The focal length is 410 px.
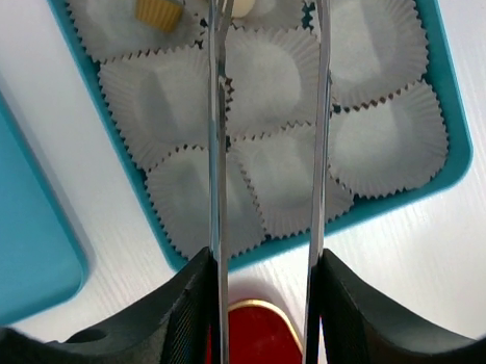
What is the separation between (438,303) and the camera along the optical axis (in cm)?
29.4

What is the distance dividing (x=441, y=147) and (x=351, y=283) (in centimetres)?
17.8

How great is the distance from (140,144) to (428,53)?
0.18 m

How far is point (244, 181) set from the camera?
24.8 cm

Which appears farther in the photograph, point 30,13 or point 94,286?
point 94,286

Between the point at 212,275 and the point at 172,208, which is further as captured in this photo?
the point at 172,208

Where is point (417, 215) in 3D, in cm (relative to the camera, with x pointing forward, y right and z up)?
(28.2, 12.4, -2.4)

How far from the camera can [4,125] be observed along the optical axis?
26.6 cm

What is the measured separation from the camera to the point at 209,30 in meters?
0.23

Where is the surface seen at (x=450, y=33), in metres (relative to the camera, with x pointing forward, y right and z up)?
(0.263, 0.136, 0.097)

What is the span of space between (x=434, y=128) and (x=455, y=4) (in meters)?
0.08

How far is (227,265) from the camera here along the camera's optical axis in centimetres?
24.5

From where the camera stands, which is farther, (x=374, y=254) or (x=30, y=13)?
(x=374, y=254)

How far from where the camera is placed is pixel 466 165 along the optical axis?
8.56 inches

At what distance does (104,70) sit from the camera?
241 millimetres

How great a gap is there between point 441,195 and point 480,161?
3.6cm

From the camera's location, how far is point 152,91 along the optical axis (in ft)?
0.87
